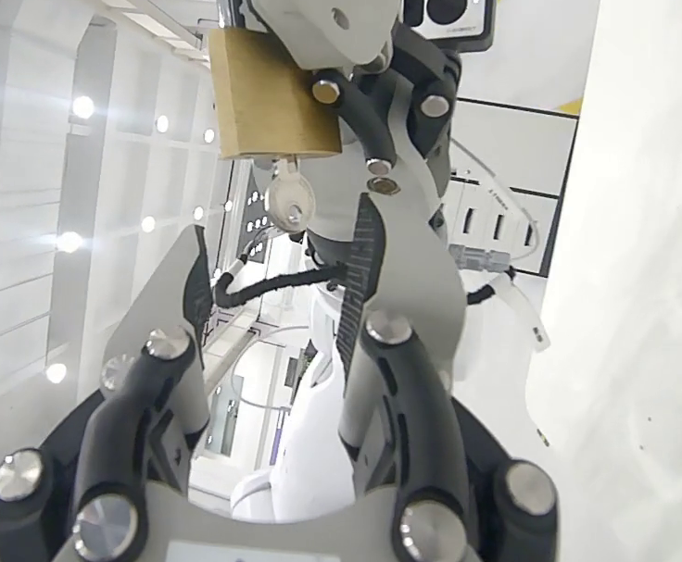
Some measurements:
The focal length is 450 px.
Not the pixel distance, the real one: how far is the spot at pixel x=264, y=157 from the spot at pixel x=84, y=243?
approx. 513.1 cm
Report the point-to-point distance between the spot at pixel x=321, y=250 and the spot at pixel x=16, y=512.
approx. 17.6 cm
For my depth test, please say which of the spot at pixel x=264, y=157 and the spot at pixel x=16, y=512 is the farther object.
the spot at pixel x=264, y=157
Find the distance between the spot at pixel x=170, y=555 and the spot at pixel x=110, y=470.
approx. 1.9 cm
